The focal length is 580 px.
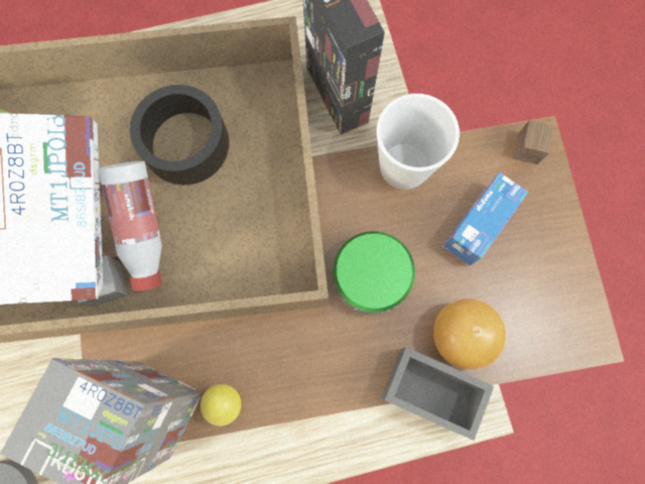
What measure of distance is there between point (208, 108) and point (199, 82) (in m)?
0.08

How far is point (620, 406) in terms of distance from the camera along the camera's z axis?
1.41m

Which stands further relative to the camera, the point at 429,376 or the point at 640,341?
the point at 640,341

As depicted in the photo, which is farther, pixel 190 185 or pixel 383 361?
pixel 190 185

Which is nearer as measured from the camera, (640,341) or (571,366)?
(571,366)

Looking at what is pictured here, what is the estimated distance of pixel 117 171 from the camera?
54.5cm

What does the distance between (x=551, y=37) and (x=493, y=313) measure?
1.34m

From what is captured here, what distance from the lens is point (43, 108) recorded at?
2.178 ft

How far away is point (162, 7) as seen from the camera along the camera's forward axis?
165.1 cm

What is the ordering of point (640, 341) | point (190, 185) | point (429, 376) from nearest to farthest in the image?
point (429, 376)
point (190, 185)
point (640, 341)

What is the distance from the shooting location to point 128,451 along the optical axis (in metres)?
0.42

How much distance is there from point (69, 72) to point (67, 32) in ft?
3.78

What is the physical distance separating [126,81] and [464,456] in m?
1.15

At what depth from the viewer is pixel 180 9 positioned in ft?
5.41

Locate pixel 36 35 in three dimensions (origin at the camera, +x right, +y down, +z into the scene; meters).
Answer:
(-0.809, -0.584, 1.633)

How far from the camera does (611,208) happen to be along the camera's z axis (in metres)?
1.52

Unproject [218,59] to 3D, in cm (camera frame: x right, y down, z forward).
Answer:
(-11.9, -20.8, 65.9)

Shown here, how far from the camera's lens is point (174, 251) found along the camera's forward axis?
0.63 m

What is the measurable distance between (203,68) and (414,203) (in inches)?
11.48

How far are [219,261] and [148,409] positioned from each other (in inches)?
8.99

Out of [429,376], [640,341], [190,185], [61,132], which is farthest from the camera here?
[640,341]

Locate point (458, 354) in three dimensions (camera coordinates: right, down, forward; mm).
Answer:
(130, 108, 553)

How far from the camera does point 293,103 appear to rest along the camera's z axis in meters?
0.66
